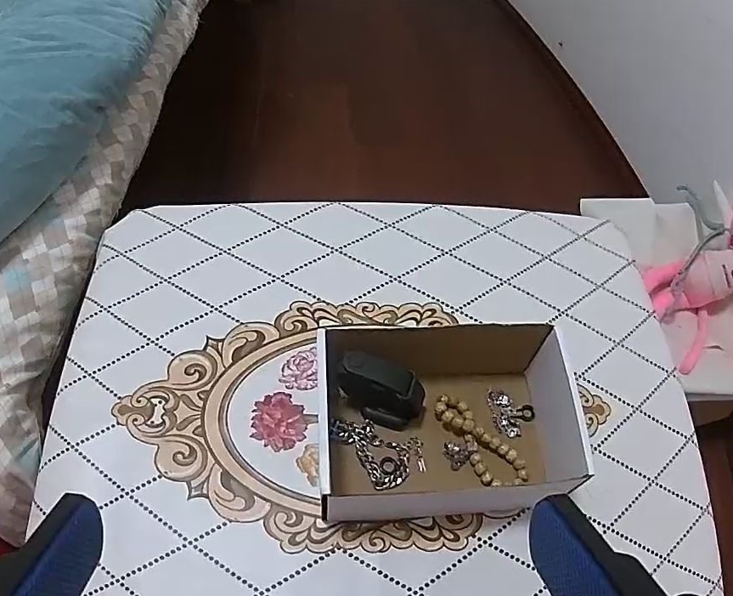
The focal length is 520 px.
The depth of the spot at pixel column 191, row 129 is 133.6 cm.
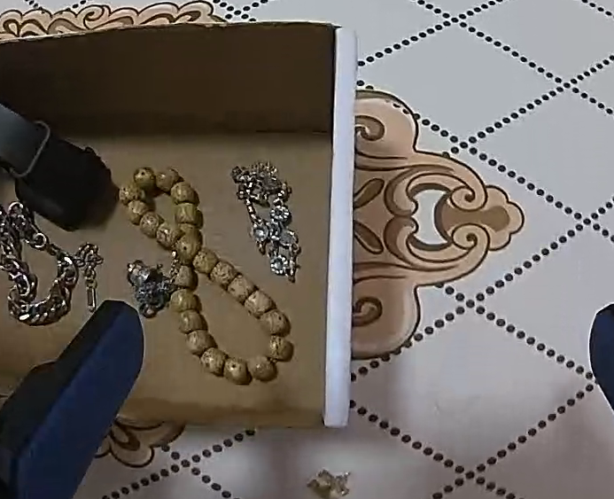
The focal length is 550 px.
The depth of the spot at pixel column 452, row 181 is 22.1 cm.
